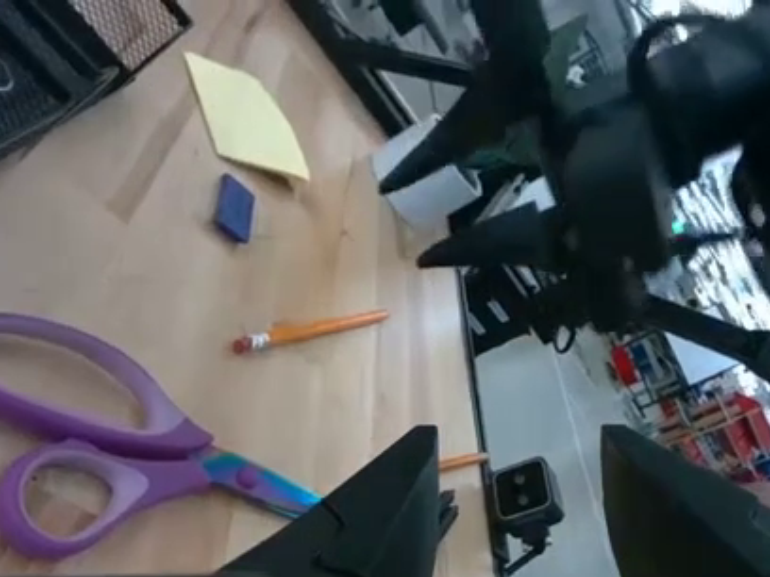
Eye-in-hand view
Compared with the jaws, is the scissors at (65,425) on the left or the right?
a. right
b. left
Answer:
b
remaining fingertip advance to the scissors at (65,425)?
a. 18.5 centimetres
b. 8.8 centimetres
Answer:
b
